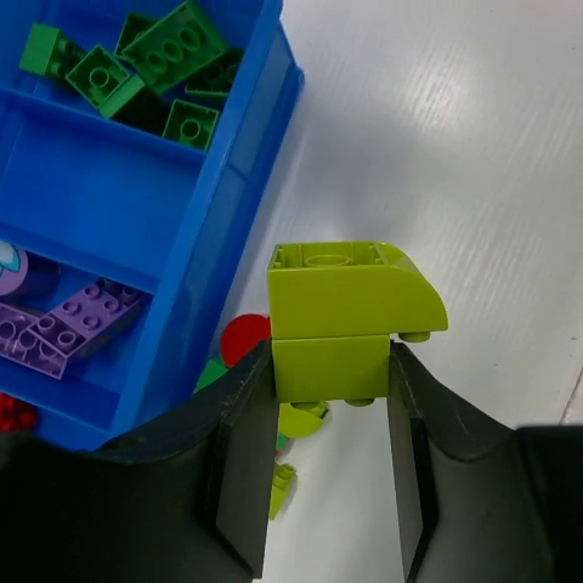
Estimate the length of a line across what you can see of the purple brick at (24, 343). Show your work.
Real size ≈ 3.1 cm
Edges: (17, 363), (35, 316)
Size in pixels = √((35 − 17)² + (363 − 316)²) = 50 px
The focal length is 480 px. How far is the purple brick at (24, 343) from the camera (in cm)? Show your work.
Distance from the camera = focal length × real size / size in pixels = 480 × 3.1 / 50 = 29.8 cm
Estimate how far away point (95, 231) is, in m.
0.33
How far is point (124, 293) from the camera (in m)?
0.31
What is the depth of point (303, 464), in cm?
31.0
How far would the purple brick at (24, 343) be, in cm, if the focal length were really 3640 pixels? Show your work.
Distance from the camera = focal length × real size / size in pixels = 3640 × 3.1 / 50 = 225.7 cm
